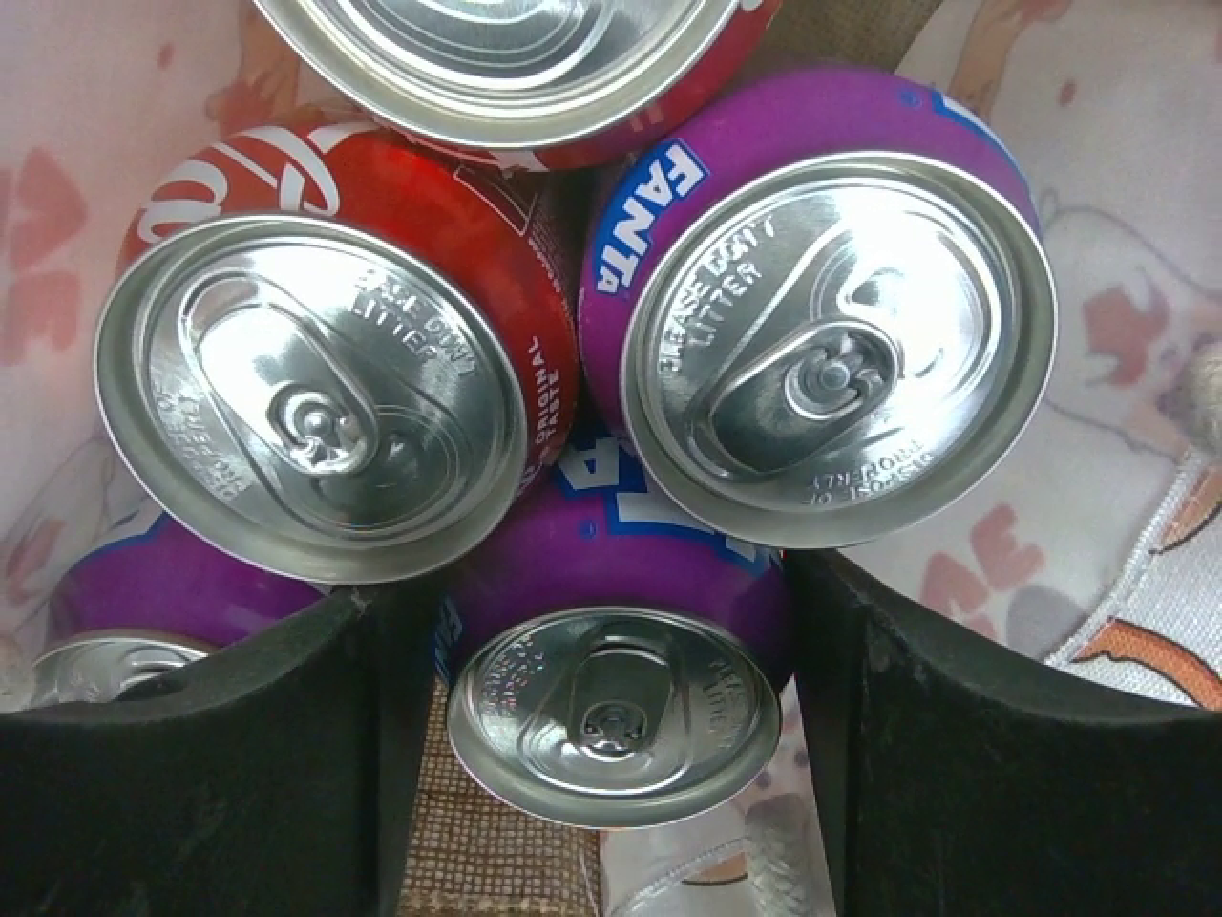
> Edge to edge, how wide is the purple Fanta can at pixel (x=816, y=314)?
~5.8 centimetres.
